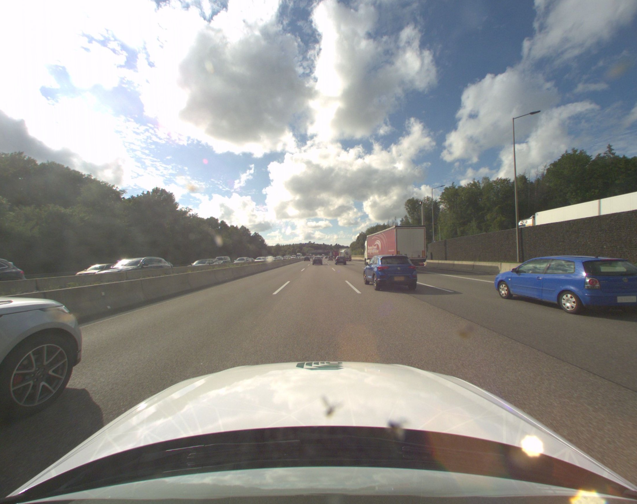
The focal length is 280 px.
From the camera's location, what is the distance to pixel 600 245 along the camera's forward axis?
1692 cm

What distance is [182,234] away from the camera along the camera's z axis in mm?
71064

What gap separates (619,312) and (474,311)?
266 cm

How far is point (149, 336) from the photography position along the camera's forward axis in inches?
215

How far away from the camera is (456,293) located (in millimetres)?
10785

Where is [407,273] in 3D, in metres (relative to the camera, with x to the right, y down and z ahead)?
(3.29, 0.80, 10.57)

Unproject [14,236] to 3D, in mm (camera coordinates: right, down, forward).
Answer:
(-34086, -1674, 31174)

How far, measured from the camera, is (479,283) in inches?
569

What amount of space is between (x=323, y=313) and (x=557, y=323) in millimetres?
5210

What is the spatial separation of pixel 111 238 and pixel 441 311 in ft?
176

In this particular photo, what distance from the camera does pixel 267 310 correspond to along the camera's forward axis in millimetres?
8016

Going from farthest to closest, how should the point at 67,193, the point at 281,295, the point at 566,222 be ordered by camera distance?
the point at 67,193, the point at 566,222, the point at 281,295

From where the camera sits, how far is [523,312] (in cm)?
721

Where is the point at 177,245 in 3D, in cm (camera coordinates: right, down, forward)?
(-3387, -164, 6723)

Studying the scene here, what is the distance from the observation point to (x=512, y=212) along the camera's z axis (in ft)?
254

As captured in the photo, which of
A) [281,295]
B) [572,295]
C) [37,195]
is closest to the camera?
[572,295]

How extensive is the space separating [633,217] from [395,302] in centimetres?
1604

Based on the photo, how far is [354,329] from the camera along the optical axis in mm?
5837

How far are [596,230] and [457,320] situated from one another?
17.5m

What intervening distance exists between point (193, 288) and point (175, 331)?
8280 mm

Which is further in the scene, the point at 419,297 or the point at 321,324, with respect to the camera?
the point at 419,297

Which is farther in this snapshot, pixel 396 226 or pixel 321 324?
pixel 396 226

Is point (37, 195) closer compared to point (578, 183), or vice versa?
point (37, 195)
